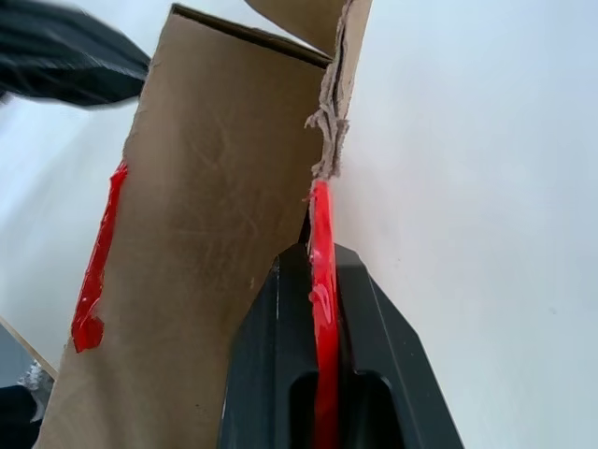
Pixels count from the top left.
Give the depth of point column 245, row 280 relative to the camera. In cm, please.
around 11.1 cm
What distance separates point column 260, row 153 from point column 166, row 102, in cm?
around 3.6 cm
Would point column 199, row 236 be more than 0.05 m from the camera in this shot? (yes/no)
yes
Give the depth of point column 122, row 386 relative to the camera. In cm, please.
around 10.5 cm
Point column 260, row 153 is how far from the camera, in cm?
around 11.8 cm
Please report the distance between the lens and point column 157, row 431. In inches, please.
around 4.0 in
